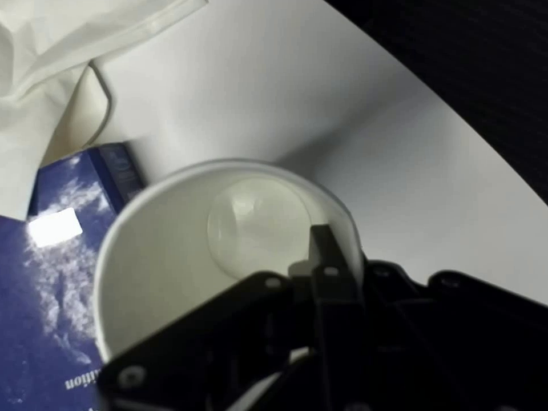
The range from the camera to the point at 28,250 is 21.6 cm.
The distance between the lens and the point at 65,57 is 22.4 cm.
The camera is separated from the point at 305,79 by 23.7 cm.
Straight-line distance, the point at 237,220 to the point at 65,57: 13.0 cm.
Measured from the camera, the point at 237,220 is 21.8 cm away.
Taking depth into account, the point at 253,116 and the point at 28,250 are 14.2 cm apart.
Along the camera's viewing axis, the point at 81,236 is 21.4 cm out.
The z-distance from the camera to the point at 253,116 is 24.2 cm.
